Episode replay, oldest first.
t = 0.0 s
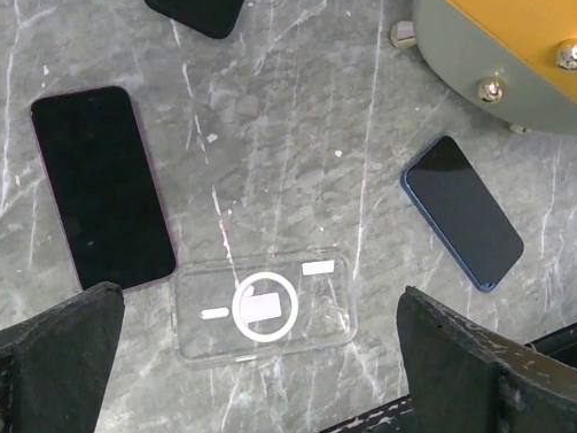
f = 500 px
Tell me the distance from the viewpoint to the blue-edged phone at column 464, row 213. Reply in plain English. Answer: Close to 47.8 centimeters.
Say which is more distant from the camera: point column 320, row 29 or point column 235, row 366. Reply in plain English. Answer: Point column 320, row 29, it's more distant.
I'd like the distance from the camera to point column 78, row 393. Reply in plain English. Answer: Close to 11.5 centimeters.
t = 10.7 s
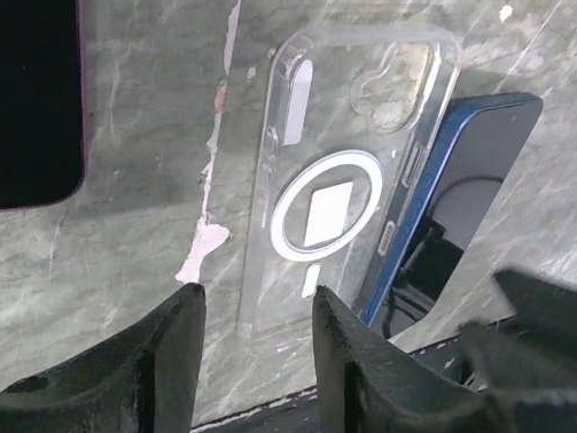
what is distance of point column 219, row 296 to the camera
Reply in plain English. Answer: 21.0 centimeters.
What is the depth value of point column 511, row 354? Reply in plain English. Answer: It's about 21.4 centimeters away.
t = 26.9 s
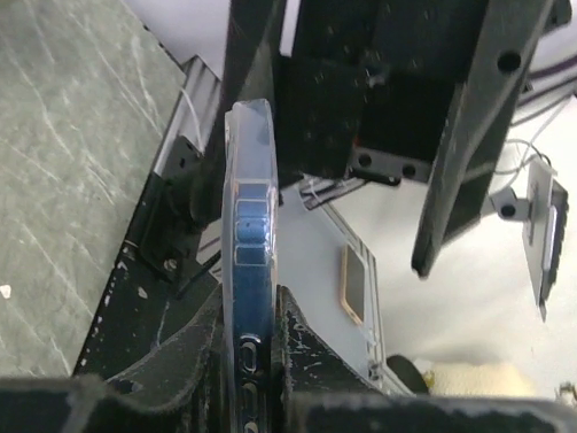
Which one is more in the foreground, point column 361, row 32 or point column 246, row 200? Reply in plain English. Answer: Point column 246, row 200 is nearer.
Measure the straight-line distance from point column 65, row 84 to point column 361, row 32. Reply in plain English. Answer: I'd say 37.3 centimeters.
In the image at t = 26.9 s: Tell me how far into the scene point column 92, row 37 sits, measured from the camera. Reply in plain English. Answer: Looks like 55.1 centimeters.
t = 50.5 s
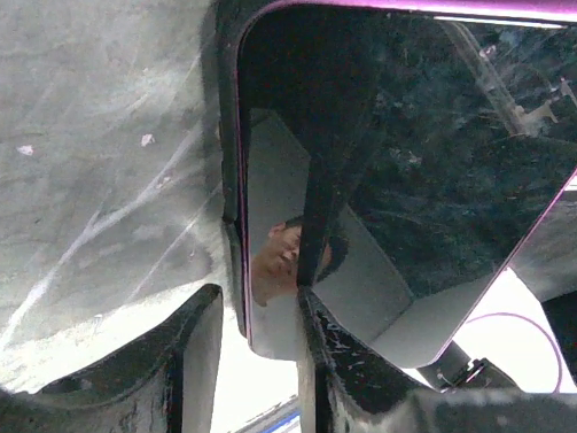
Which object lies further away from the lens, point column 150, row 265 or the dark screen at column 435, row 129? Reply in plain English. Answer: Point column 150, row 265 is further.
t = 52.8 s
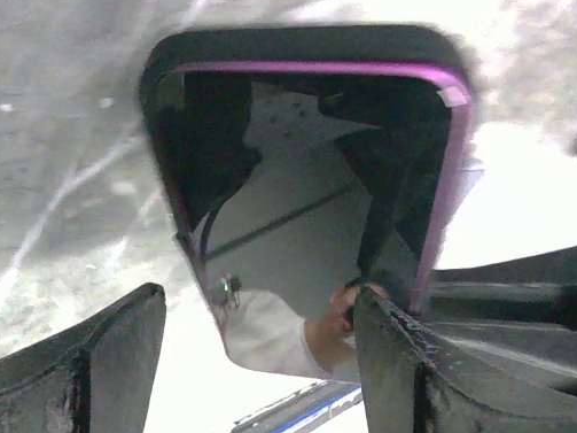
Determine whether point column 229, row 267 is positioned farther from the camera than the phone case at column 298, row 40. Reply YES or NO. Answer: YES
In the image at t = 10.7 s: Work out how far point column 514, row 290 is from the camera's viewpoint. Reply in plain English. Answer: Its depth is about 25.8 centimeters.
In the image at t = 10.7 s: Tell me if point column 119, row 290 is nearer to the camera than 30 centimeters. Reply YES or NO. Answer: YES
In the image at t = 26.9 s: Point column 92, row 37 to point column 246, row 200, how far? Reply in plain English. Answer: ~53.9 centimeters
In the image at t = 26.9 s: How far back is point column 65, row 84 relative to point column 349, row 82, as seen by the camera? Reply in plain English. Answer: About 27.5 centimeters.
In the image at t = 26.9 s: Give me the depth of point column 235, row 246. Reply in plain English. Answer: The camera is 9.3 centimeters from point column 235, row 246.
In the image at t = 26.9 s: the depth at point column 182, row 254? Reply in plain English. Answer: Around 52.3 centimeters.
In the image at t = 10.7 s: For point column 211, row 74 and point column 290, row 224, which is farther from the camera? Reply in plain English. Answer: Point column 290, row 224, it's more distant.
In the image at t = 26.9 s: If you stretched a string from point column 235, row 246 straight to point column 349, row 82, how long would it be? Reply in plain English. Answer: Roughly 13.8 centimeters in a straight line.
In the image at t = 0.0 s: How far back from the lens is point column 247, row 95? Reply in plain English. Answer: The camera is 41.2 centimeters from point column 247, row 95.
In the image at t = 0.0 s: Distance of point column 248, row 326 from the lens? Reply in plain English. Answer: 39.2 centimeters from the camera.
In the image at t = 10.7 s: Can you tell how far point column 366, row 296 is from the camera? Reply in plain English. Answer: 27.0 centimeters from the camera.
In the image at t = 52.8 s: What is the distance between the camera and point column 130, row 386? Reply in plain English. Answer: 11.5 centimeters, roughly.
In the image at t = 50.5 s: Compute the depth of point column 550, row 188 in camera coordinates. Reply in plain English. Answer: Maybe 11.5 centimeters.
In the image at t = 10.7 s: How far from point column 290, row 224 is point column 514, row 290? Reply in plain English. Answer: 13.2 centimeters
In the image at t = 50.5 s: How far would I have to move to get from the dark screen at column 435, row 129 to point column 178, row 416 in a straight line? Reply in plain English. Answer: Somewhere around 7.4 centimeters.
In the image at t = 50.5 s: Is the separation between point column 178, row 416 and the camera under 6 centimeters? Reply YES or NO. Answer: NO
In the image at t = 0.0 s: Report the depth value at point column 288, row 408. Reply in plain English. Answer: 39.8 centimeters, roughly.
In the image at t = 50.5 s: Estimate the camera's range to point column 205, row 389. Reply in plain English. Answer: 11.3 centimeters or so.
